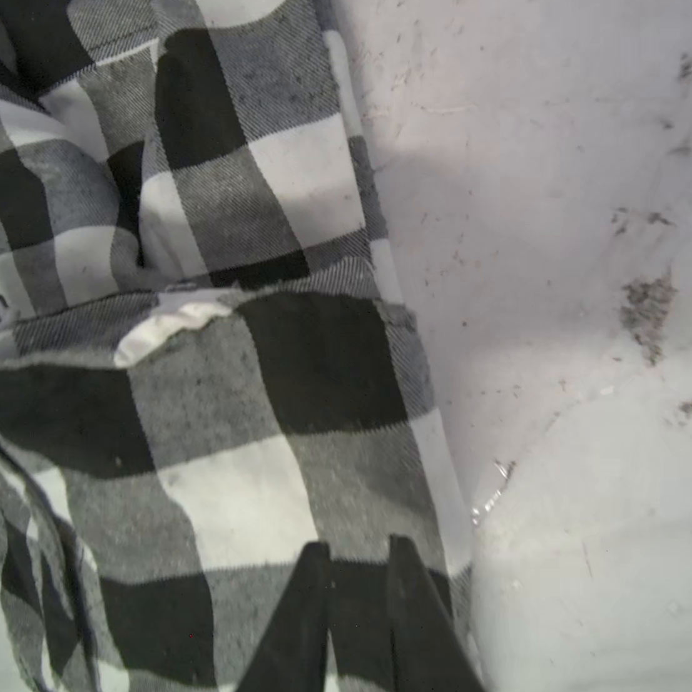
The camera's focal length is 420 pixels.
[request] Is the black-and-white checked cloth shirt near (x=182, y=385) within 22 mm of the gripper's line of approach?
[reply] Nope.
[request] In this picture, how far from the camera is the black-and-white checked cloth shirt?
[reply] About 124 mm.
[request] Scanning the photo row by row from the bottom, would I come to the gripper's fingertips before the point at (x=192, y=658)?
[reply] Nope.
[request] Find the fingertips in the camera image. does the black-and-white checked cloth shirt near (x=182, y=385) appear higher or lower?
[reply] Higher.
